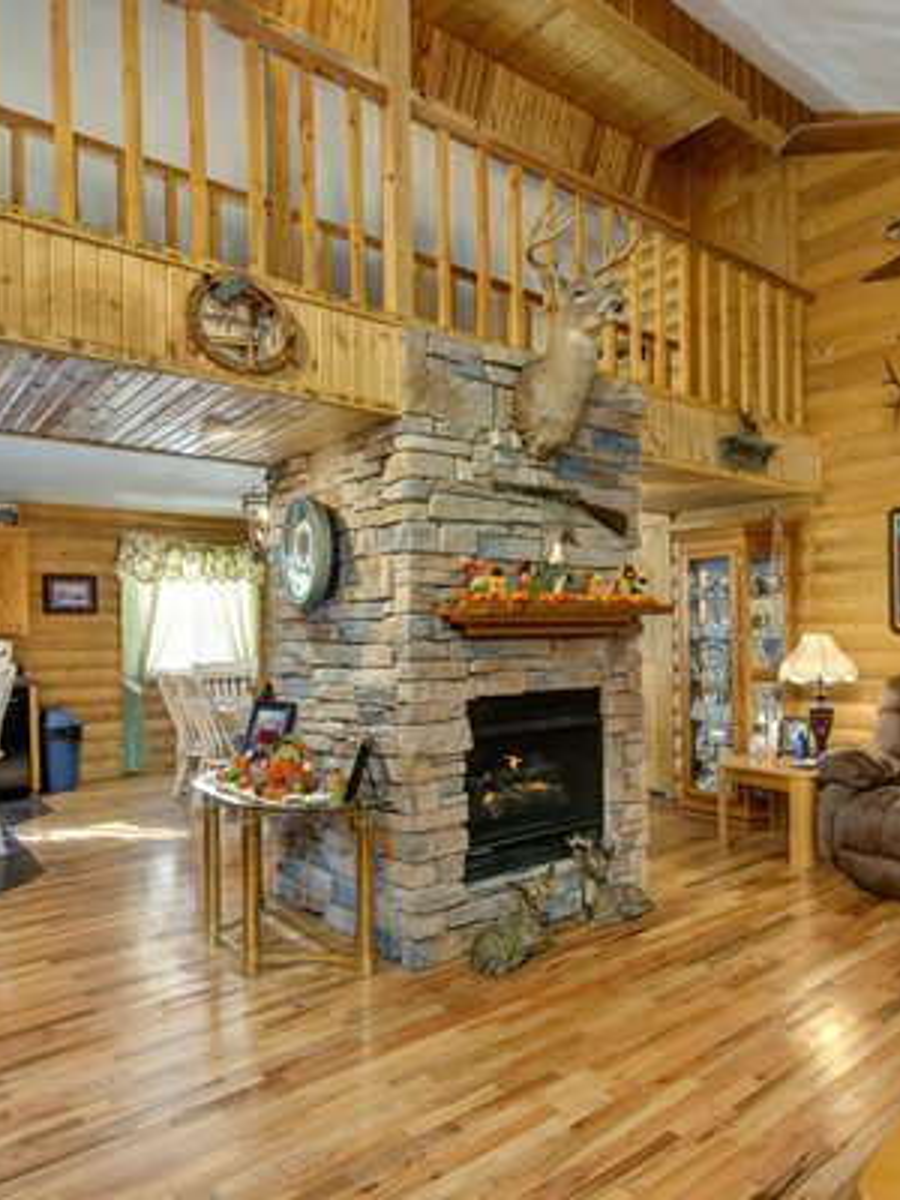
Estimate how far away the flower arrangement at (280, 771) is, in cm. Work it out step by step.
Edge pixels: (223, 776), (323, 776)
Physical span ≈ 38.3 cm
Apparent span = 323 - 223 = 100 px
Focal length ≈ 850 px
Distance = focal length * physical span / apparent span = 850 * 38.3 / 100 = 325.5 cm
